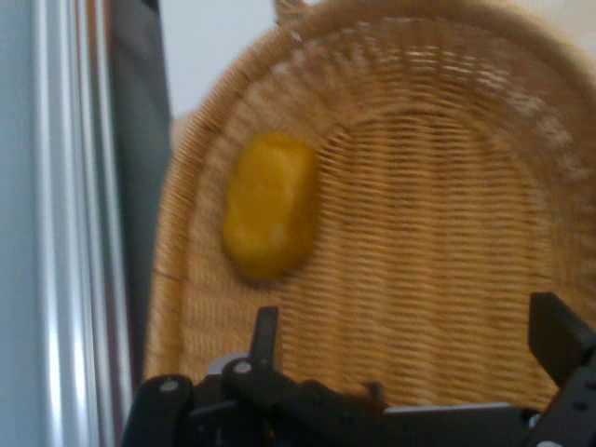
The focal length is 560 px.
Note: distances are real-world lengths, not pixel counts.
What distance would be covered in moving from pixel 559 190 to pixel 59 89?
0.562 metres

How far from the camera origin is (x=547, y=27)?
0.286 meters

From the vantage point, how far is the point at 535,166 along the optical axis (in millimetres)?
324

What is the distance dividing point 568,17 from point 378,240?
0.573ft

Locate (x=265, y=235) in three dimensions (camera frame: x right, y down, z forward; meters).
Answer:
(-0.019, 0.007, 0.330)

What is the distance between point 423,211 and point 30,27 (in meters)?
0.588

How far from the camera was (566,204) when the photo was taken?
12.32 inches

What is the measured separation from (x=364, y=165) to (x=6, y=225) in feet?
1.328

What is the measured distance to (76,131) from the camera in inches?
25.31

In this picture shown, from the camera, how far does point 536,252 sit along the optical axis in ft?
1.039

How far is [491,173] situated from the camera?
335 mm

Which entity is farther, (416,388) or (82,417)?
(82,417)

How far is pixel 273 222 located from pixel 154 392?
8.46 inches

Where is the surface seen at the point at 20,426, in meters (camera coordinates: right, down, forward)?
(-0.255, 0.187, 0.522)

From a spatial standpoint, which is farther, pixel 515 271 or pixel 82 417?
pixel 82 417

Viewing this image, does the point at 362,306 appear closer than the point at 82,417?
Yes

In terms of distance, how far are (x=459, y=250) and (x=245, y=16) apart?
0.253m

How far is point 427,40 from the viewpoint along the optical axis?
33.6cm

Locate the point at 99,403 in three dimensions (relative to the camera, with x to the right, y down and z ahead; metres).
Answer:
(-0.188, 0.171, 0.536)

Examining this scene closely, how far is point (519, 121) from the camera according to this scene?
32.8 cm

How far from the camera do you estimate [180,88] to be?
460 millimetres
